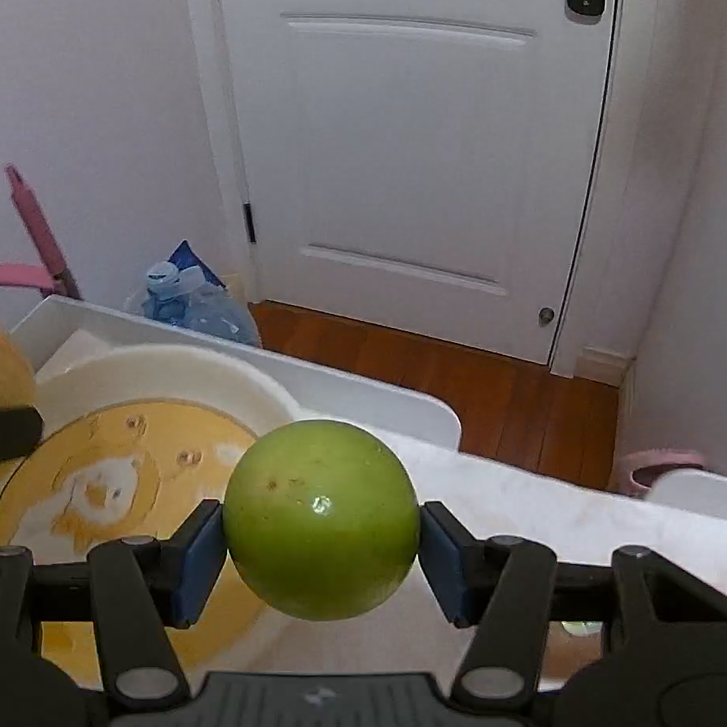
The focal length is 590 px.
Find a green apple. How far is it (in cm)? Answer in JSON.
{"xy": [320, 509], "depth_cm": 11.4}
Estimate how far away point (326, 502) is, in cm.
11.5
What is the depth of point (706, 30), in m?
0.617
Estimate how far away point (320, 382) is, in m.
0.284
